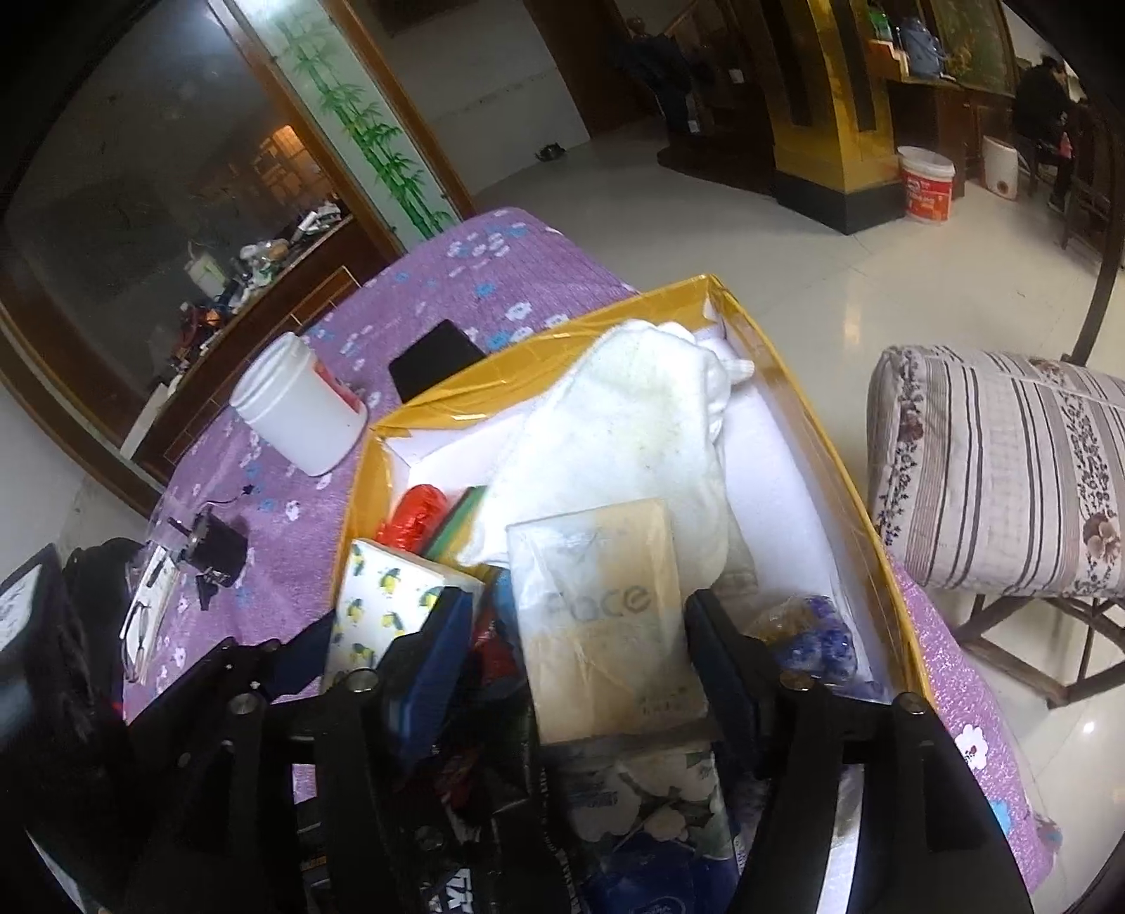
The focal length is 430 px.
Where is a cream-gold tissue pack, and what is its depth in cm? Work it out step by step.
Pixel: (595, 588)
Endpoints: (521, 641), (681, 609)
Apparent span = √((681 - 521)² + (641 - 609)²) = 163 px
Physical span ≈ 4.5 cm
Distance = focal length × physical span / apparent span = 430 × 4.5 / 163 = 11.9 cm
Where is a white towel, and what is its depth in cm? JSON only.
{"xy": [631, 423], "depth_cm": 14.3}
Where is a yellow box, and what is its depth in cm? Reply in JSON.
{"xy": [513, 375], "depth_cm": 24.7}
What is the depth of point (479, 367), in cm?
24.4
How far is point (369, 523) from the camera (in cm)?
23.8
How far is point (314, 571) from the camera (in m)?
0.277
